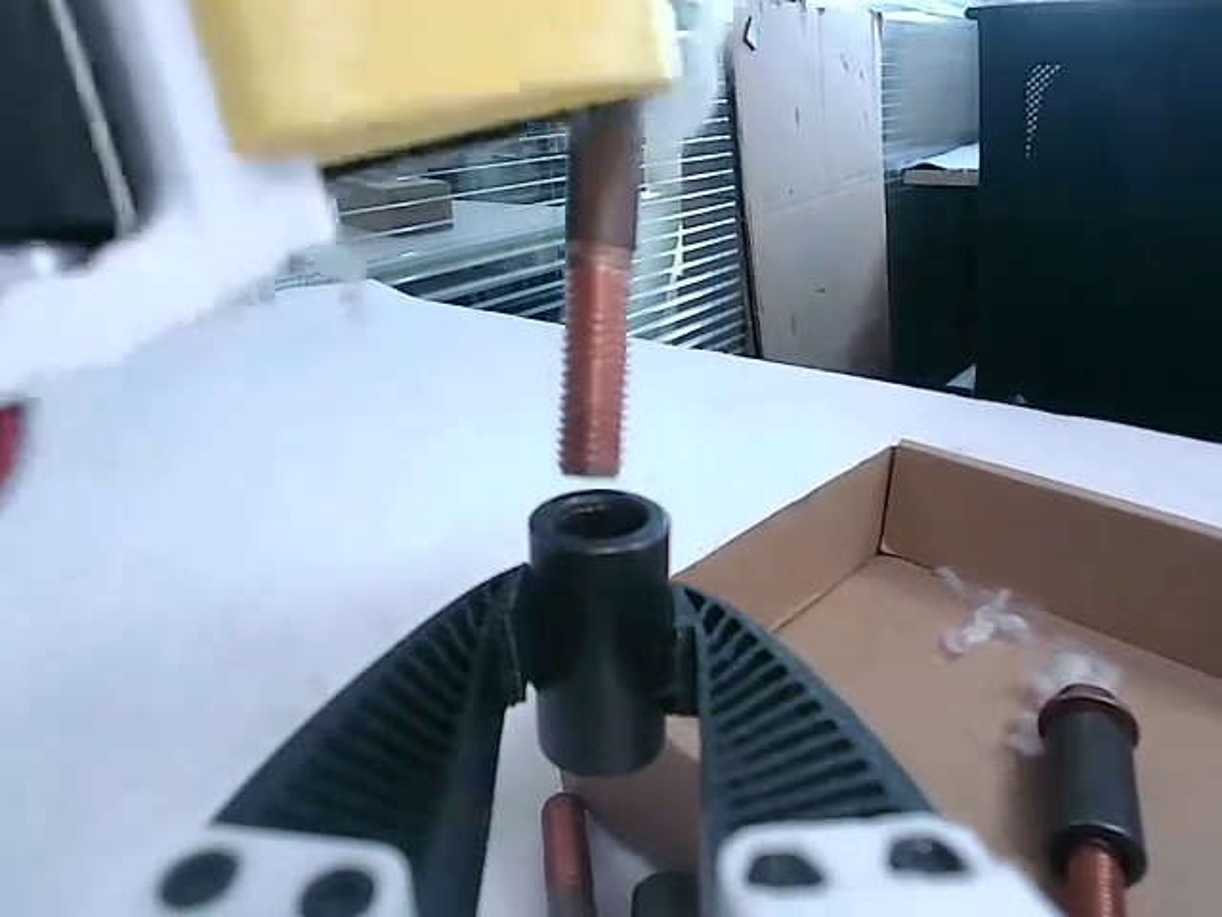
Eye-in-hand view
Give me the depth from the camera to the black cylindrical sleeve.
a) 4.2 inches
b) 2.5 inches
a)
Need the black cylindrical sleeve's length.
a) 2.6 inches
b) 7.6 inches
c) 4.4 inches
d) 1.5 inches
d)
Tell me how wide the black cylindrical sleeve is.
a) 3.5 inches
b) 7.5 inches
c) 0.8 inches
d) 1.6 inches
c)
